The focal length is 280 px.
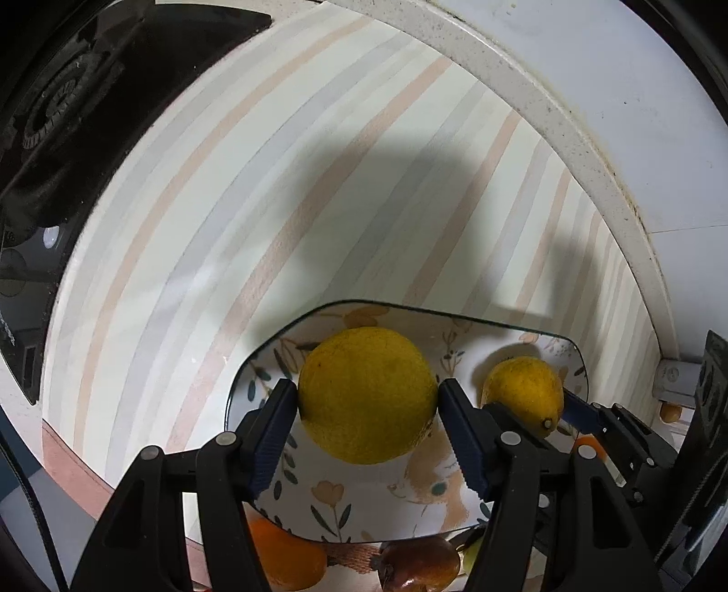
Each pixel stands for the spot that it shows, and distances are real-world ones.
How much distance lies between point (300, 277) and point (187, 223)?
0.259ft

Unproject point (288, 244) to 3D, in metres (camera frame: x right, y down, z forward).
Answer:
(-0.044, -0.037, 0.151)

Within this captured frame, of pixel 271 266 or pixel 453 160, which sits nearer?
pixel 271 266

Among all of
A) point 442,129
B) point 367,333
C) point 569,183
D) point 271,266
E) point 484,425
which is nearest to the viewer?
point 484,425

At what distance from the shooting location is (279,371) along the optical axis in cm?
13.5

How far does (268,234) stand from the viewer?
148 millimetres

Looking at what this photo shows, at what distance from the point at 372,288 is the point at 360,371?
0.07 meters

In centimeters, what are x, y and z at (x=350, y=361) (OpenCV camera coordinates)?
(-0.6, 1.9, 10.3)

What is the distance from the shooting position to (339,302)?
0.432ft

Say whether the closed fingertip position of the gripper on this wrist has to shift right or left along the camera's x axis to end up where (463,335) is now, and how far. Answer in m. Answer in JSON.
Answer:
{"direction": "right", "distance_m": 0.057}

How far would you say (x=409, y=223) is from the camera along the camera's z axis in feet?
0.55

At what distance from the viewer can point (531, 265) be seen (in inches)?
7.58

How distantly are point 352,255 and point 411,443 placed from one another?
4.17 inches

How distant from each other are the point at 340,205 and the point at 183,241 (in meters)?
0.10

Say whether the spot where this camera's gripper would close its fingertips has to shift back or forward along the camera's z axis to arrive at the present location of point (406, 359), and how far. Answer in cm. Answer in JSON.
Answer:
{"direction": "back", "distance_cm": 2.2}

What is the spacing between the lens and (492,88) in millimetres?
178

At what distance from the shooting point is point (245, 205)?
0.14 m

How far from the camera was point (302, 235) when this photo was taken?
15.3 centimetres

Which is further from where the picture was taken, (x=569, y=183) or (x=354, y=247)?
(x=569, y=183)

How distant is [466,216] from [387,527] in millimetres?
222

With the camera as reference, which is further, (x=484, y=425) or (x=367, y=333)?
(x=367, y=333)

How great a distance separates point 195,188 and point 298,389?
0.13 m

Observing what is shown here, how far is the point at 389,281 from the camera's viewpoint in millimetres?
166

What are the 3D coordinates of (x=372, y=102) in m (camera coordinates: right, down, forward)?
(0.005, -0.146, 0.158)

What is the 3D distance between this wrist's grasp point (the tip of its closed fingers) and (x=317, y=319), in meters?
0.04

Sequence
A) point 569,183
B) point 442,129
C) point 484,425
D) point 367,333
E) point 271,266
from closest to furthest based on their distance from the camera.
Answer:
1. point 484,425
2. point 367,333
3. point 271,266
4. point 442,129
5. point 569,183

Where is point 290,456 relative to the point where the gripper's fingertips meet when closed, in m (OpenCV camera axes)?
(-0.045, 0.053, 0.015)
